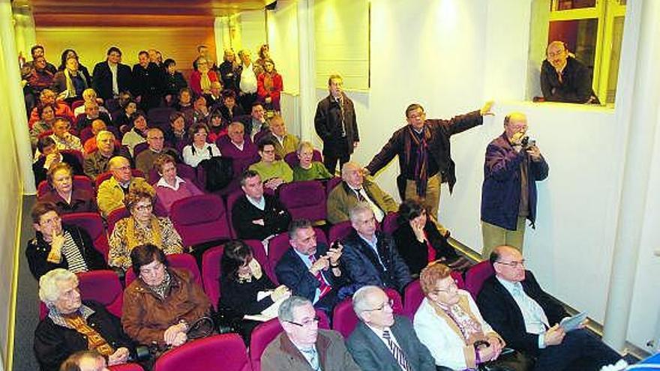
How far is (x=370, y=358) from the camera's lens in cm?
272

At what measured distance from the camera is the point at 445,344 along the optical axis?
2.91 m

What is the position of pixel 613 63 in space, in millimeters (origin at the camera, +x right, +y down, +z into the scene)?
(2652, -1145, 5090)

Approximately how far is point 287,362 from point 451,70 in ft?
12.6

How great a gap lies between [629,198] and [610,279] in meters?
0.61

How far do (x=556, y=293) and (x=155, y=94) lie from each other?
8038 millimetres

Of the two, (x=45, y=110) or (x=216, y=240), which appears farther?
(x=45, y=110)

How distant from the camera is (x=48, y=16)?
12820 mm

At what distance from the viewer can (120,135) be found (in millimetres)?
7867

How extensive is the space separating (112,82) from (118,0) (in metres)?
1.56

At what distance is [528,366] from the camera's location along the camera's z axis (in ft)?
9.51

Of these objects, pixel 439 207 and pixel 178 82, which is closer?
pixel 439 207

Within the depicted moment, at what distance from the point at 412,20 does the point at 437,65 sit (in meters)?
0.79

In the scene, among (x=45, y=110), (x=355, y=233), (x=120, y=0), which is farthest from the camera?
(x=120, y=0)

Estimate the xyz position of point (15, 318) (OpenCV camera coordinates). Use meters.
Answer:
(-2.46, 1.04, 4.25)

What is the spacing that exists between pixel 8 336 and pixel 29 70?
6.82m

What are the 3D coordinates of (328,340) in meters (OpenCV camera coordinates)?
(-0.01, 0.77, 2.69)

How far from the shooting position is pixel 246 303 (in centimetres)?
339

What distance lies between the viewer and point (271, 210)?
4559mm

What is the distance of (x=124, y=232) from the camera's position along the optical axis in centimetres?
392

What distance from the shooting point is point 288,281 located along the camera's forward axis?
11.6ft

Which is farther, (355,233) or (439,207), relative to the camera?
(439,207)

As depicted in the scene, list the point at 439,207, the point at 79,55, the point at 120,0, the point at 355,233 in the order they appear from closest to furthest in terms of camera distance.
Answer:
the point at 355,233 → the point at 439,207 → the point at 120,0 → the point at 79,55
